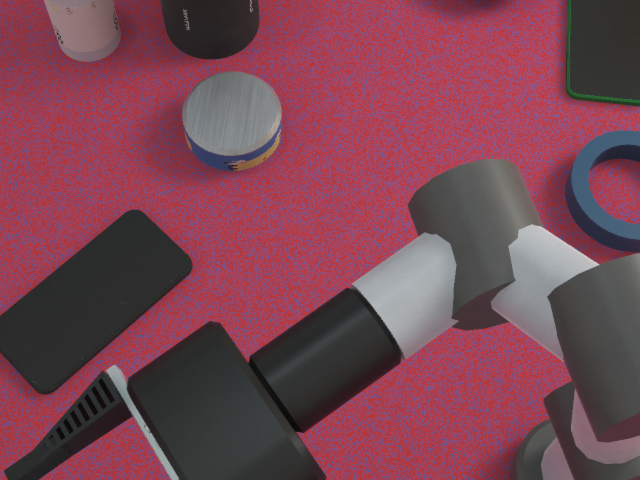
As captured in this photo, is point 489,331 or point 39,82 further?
point 39,82

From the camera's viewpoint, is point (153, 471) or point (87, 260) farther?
point (87, 260)

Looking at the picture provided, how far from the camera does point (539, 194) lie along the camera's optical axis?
2.964 ft

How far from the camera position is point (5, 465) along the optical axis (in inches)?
31.33

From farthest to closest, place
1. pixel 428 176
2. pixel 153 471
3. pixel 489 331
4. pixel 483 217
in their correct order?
pixel 428 176 → pixel 489 331 → pixel 153 471 → pixel 483 217

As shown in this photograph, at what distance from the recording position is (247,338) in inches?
33.18

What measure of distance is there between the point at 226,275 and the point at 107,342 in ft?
0.362

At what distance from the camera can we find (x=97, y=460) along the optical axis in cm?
79.8

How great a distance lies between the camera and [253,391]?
51.3 centimetres

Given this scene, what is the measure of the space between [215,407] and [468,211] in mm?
159

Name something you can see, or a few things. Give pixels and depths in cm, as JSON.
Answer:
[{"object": "phone", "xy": [90, 300], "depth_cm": 84.6}]

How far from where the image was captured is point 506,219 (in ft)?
1.724

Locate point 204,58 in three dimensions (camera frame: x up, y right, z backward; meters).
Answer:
(0.166, -0.105, -0.958)

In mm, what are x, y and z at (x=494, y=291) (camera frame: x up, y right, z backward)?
(-25, 86, -517)

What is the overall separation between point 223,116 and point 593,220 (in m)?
0.321

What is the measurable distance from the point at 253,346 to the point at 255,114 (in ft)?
0.654

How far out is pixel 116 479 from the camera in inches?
31.20

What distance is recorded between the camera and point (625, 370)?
1.516 feet
